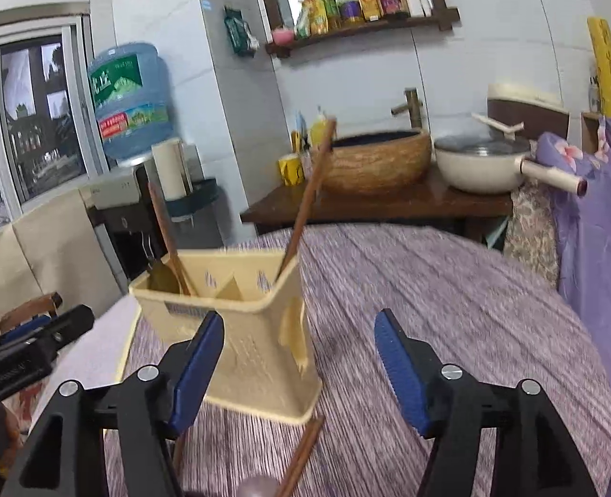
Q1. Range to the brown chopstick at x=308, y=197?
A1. 8 inches

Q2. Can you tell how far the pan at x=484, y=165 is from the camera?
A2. 22 inches

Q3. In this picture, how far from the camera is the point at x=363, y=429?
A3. 9 inches

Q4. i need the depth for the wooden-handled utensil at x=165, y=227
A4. 10 inches

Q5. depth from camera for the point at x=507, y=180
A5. 22 inches

